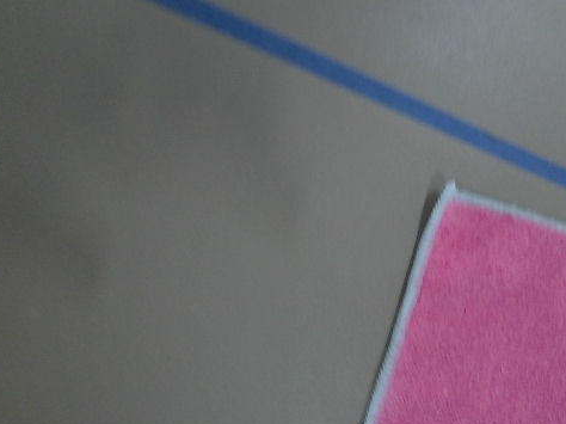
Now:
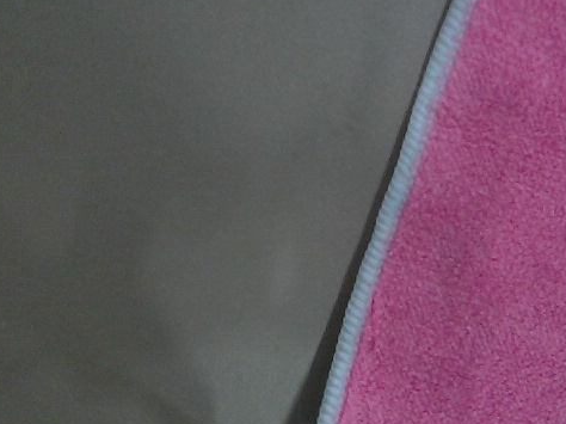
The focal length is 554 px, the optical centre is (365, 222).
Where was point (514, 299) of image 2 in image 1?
out of view
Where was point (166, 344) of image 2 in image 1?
out of view
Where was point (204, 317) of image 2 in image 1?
out of view
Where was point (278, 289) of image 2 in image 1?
out of view
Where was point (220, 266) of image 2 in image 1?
out of view
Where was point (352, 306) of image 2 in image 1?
out of view
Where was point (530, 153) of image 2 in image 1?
out of view
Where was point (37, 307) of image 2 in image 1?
out of view
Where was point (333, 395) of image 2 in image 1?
out of view
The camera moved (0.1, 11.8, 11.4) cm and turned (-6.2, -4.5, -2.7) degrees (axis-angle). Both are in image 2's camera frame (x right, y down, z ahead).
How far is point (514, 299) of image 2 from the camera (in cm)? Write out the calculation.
Same point in image 1: out of view, so can't triangulate
Estimated depth: about 21.7 cm
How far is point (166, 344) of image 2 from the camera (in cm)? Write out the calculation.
Same point in image 1: out of view, so can't triangulate
Estimated depth: about 18.3 cm
